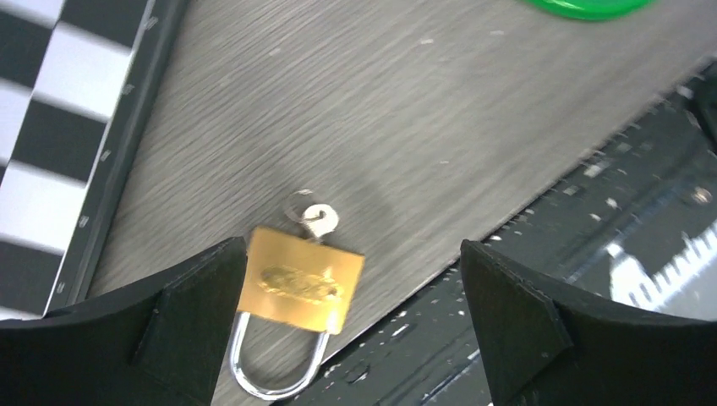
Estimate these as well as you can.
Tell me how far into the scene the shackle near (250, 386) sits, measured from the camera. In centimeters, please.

Approximately 22.1 centimeters.

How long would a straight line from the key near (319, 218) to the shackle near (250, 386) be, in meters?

Best guess: 0.110 meters.

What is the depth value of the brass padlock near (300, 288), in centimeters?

Around 20.9 centimeters.

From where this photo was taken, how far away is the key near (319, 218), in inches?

Estimated at 8.8 inches.

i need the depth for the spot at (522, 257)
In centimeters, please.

That's 25.3 centimeters.

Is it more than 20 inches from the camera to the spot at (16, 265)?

No.

